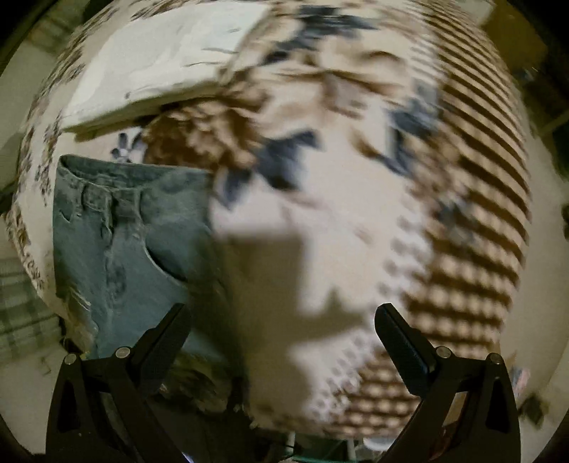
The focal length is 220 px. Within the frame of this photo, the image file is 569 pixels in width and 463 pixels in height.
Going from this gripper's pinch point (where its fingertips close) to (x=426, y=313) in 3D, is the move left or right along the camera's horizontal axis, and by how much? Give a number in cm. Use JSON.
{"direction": "right", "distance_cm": 10.8}

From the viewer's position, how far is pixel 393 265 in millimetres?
139

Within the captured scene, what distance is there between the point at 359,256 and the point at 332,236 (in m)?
0.023

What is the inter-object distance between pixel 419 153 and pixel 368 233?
7.2 centimetres

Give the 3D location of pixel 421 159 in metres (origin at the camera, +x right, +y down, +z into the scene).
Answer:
(0.100, -0.059, 0.126)

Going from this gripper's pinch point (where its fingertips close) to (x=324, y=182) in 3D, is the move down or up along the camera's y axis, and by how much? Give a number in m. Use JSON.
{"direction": "up", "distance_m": 0.076}

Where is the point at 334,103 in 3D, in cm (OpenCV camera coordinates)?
(3.8, -10.1, 13.5)

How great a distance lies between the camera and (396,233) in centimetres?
13.7

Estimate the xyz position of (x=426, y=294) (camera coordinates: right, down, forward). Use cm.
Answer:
(10.7, 3.9, 13.3)

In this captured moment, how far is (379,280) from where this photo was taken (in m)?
0.142

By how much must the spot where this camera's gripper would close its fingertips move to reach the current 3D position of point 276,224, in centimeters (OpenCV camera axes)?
(-0.5, -4.8, 2.1)

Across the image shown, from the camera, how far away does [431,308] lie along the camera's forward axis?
132 mm

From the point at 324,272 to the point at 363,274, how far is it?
2.8cm

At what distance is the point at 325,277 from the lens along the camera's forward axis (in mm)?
148

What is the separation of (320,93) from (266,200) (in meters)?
0.093

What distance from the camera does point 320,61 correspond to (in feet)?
0.423

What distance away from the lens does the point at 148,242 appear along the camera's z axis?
0.150 m

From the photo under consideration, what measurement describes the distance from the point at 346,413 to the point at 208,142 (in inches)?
10.73

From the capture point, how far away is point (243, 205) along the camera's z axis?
0.504 feet

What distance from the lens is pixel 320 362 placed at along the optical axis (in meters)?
0.154

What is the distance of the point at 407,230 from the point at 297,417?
19.5 centimetres

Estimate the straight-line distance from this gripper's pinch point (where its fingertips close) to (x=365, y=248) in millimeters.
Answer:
65
